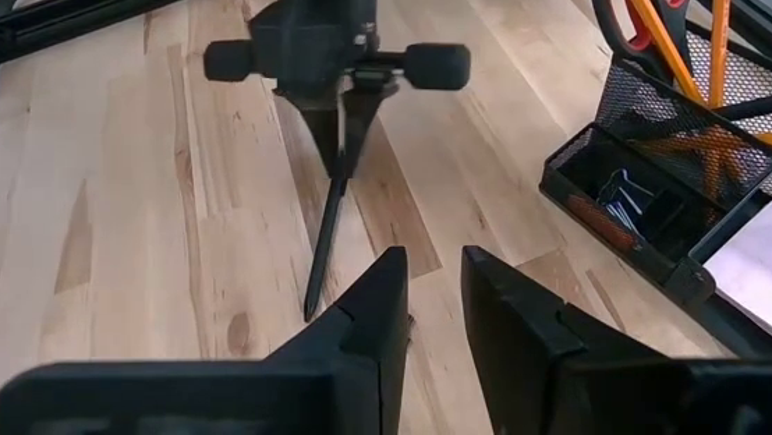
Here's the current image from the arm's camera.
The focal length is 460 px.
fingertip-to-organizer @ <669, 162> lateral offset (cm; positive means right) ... 16.4
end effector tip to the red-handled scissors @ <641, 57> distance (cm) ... 22.2
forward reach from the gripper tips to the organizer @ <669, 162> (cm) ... 18.2
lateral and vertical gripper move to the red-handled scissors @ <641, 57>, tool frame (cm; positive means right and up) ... (13.1, 3.3)
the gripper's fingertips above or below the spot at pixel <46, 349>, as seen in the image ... above
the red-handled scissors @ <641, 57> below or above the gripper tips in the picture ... above
